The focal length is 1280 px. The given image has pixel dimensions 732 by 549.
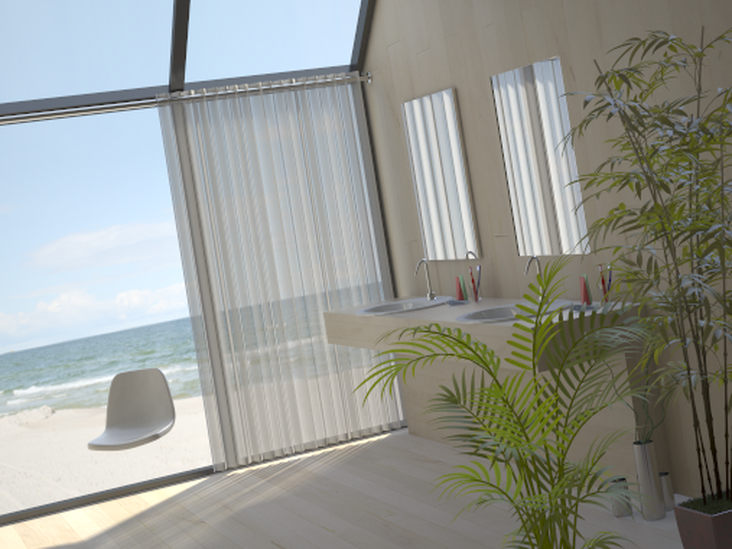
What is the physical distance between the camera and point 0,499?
16718 millimetres

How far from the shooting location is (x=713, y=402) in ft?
15.9

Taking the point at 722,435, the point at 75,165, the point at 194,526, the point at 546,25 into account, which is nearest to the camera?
the point at 722,435

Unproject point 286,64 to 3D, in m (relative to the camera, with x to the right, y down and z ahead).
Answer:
(-1.08, -2.86, 17.26)

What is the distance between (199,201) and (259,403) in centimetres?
116

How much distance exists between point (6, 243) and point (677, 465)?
512 inches

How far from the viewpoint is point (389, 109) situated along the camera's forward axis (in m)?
7.20

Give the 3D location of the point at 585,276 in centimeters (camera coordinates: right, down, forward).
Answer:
(93, 1, 539)

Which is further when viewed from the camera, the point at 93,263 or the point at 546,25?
the point at 93,263

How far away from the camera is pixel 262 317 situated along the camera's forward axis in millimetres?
7137

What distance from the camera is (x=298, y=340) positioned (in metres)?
7.21

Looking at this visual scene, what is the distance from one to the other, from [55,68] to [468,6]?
38.4 feet

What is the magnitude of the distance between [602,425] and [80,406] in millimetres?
12580

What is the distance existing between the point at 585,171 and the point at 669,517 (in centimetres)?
146

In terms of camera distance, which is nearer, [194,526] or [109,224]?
[194,526]

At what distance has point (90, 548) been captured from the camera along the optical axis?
594 cm

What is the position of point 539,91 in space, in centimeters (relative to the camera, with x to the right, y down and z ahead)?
(77, -81, 563)

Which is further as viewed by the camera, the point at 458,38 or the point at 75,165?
the point at 75,165

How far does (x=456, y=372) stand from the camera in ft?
21.8

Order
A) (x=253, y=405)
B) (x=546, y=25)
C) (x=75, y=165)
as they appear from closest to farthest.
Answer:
(x=546, y=25), (x=253, y=405), (x=75, y=165)

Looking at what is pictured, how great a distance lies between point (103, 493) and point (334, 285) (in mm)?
1669

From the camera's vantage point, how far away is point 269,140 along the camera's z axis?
714cm

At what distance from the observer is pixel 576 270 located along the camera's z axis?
5.60m
